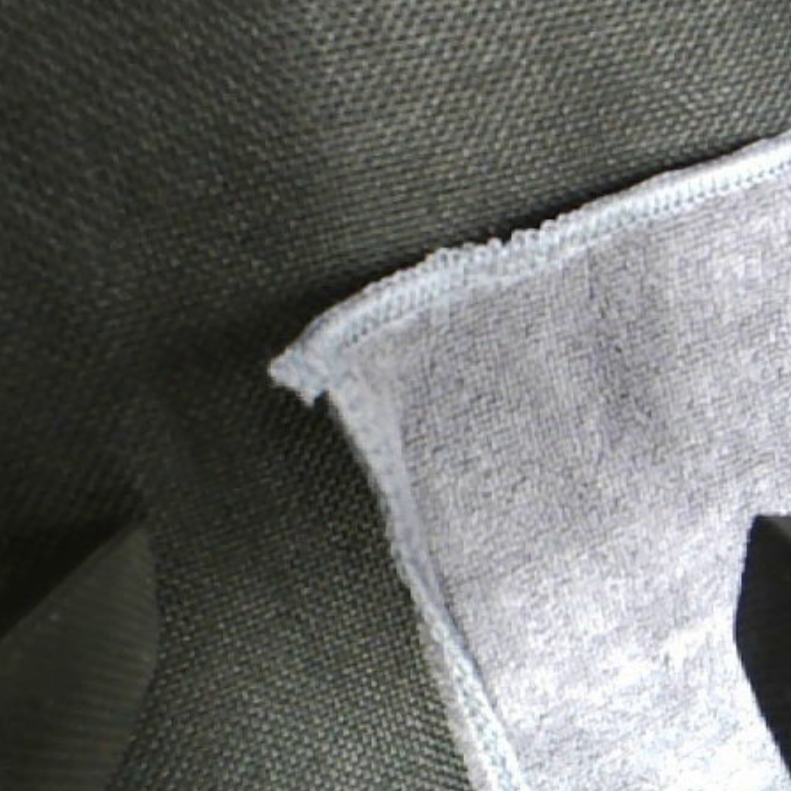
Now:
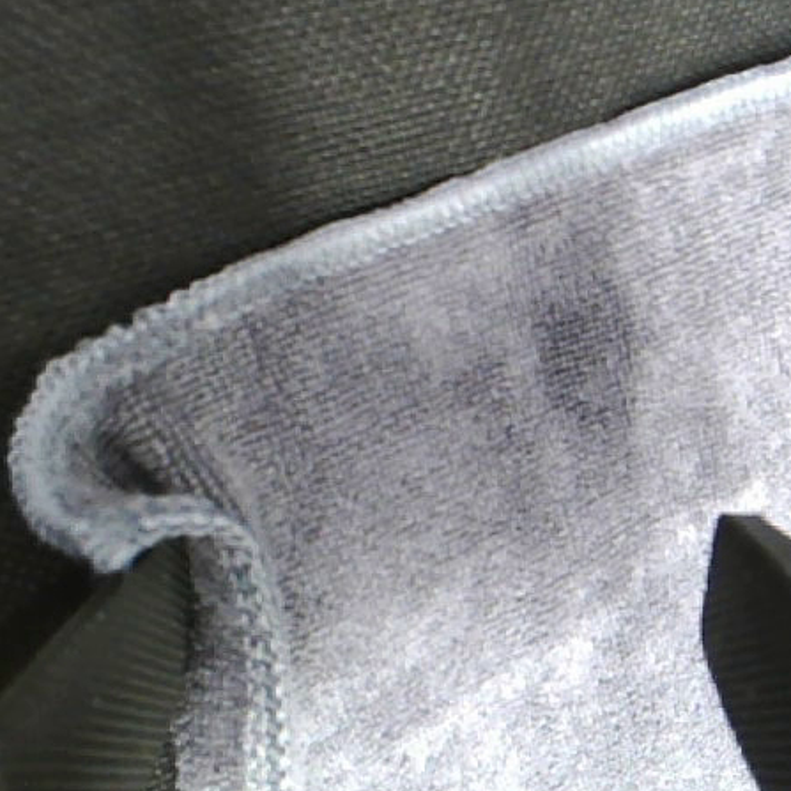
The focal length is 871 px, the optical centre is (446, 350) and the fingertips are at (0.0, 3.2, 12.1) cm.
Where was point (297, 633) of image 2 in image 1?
[600, 530]
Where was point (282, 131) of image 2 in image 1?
[627, 92]
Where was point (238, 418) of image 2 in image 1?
[567, 337]
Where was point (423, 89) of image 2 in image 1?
[743, 60]
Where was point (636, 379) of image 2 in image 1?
out of view
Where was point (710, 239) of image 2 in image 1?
out of view
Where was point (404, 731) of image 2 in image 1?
[669, 634]
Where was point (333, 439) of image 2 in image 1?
[636, 362]
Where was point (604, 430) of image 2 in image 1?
out of view
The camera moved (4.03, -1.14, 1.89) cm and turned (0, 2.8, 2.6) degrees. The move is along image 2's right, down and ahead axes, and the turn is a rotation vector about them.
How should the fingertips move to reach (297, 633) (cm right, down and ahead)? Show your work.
Match in image 1: (600, 530)
Lens distortion: small
Without the rotation = (600, 530) rotated by (0, -2.8, -2.6) degrees = (564, 522)
Disparity in x = 564 − 297 = 267 px
Pixels from centre = 564 − 446 = 118 px
Depth = (focal length × move right − pixels from centre × move ahead) / disparity = (871 × 4.03 − 118 × 1.89) / 267 = (3510.13 − 223.02) / 267 = 3287.11 / 267 = 12.3 cm
Right of the camera = (x − centre x) × depth / focal length = (297 − 446) × 12.3 / 871 = -2.1 cm
Down from the camera = (y − centre y) × depth / focal length = (633 − 350) × 12.3 / 871 = 4.0 cm
Offset = (right, down, depth) − fingertips = (-2.1, 4.0, 12.3) − (0.0, 3.2, 12.1) = (-2.1, 0.8, 0.2) cm
Between the fingers? maybe
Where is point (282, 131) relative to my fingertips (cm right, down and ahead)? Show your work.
Match in image 1: (627, 92)
Lens distortion: small
Without the rotation = (627, 92) rotated by (0, -2.8, -2.6) degrees = (571, 87)
Disparity in x = 571 − 282 = 289 px
Pixels from centre = 571 − 446 = 125 px
Depth = (focal length × move right − pixels from centre × move ahead) / disparity = (871 × 4.03 − 125 × 1.89) / 289 = (3510.13 − 236.25) / 289 = 3273.88 / 289 = 11.3 cm
Right of the camera = (x − centre x) × depth / focal length = (282 − 446) × 11.3 / 871 = -2.1 cm
Down from the camera = (y − centre y) × depth / focal length = (131 − 350) × 11.3 / 871 = -2.8 cm
Offset = (right, down, depth) − fingertips = (-2.1, -2.8, 11.3) − (0.0, 3.2, 12.1) = (-2.1, -6.0, -0.8) cm
Between the fingers? no
